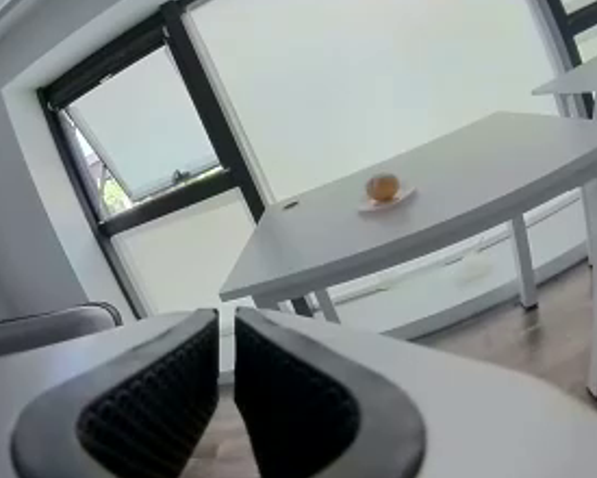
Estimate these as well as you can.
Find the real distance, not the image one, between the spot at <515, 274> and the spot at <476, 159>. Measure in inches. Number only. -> 32
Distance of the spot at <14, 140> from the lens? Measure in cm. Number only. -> 114
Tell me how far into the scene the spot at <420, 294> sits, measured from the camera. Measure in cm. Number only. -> 153
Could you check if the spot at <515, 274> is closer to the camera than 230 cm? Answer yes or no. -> Yes
